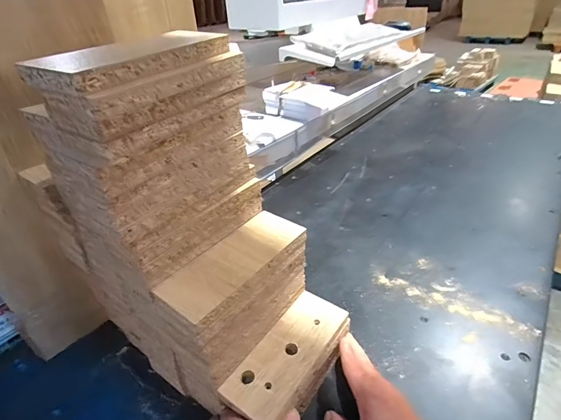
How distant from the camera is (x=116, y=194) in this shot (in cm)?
26.5

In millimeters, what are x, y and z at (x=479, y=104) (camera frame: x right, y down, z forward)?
(743, -395, 1267)

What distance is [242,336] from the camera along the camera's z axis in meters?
0.356

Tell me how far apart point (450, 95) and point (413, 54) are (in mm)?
271

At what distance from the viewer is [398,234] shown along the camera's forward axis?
665mm

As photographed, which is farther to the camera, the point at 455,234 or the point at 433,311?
the point at 455,234

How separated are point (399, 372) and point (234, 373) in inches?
8.46

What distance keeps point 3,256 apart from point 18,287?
0.047 metres

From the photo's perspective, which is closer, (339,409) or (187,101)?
(187,101)

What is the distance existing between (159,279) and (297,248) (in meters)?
0.152

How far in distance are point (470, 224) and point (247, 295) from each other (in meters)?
0.543

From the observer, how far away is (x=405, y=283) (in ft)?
1.821

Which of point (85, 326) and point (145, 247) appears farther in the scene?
point (85, 326)

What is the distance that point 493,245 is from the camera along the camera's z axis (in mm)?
629

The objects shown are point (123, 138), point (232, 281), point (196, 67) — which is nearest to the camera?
point (123, 138)

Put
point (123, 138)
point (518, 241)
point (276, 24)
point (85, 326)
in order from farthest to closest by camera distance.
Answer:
point (276, 24), point (518, 241), point (85, 326), point (123, 138)

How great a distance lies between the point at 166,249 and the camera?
323 mm

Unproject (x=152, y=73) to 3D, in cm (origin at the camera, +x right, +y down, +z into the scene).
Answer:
(-9.9, -10.6, 26.3)

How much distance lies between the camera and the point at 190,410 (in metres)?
0.411

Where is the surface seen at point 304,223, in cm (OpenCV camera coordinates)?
(5.0, 2.8, 72.1)

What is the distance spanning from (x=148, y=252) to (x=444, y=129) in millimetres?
1060

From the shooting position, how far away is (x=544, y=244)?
0.597 meters

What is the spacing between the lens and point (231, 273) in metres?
0.335
